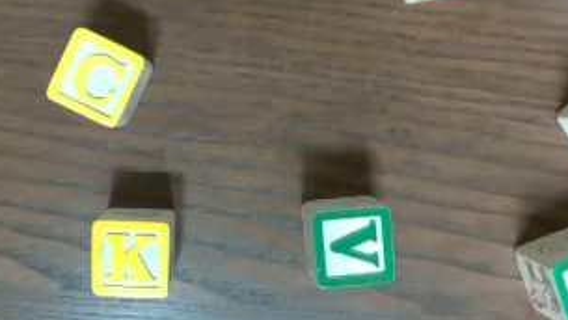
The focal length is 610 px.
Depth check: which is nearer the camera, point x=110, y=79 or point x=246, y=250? point x=110, y=79
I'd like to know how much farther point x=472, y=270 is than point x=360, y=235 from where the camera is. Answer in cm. 3.8 cm
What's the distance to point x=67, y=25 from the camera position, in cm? 24.9 cm
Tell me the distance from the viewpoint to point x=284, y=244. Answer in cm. 26.6 cm
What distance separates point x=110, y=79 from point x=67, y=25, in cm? 4.6 cm
